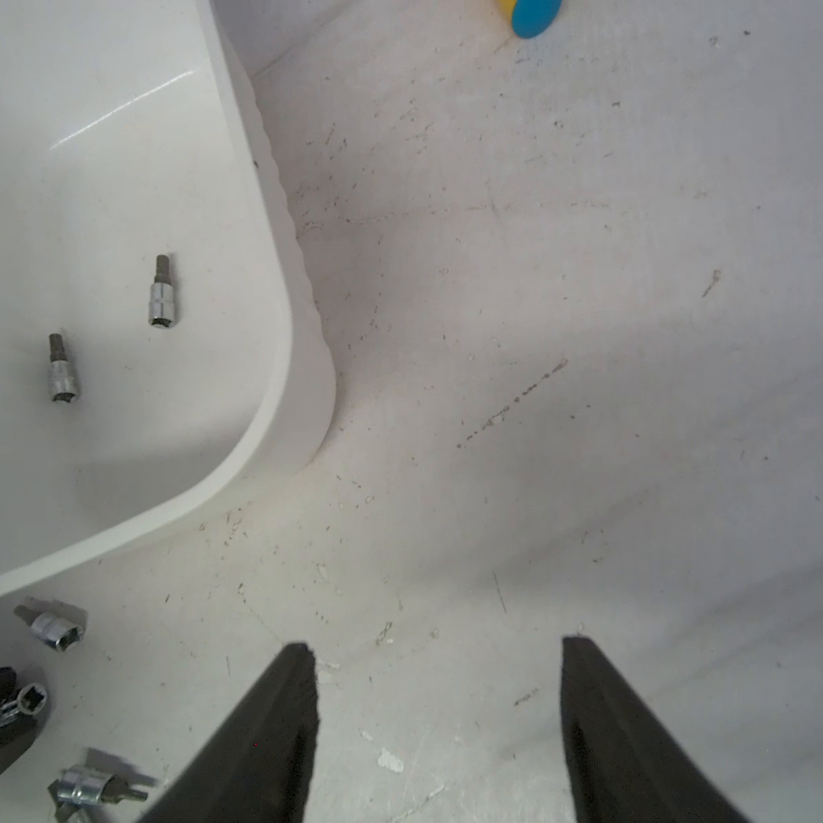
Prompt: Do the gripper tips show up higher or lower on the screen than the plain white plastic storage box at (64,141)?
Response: lower

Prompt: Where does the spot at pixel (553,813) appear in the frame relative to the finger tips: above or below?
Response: below

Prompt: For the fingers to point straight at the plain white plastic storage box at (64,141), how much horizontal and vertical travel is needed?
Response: left by 208 millimetres / up by 94 millimetres

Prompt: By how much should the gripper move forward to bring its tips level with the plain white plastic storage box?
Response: 225 millimetres

